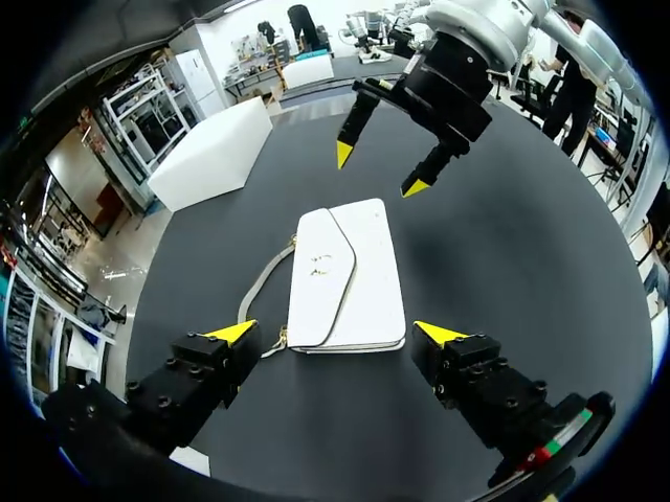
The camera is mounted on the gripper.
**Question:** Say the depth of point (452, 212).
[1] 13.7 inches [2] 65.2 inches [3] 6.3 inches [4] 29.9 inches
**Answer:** [1] 13.7 inches

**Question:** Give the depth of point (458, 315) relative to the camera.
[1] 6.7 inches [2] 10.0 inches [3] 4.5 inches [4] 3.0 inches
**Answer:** [2] 10.0 inches

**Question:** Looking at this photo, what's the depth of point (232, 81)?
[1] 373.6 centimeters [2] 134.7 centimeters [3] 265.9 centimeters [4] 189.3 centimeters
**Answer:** [1] 373.6 centimeters

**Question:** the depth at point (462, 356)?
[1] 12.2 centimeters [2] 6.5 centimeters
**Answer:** [2] 6.5 centimeters

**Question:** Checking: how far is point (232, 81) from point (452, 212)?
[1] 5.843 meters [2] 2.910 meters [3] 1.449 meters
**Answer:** [1] 5.843 meters

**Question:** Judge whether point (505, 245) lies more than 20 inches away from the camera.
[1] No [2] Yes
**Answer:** [1] No

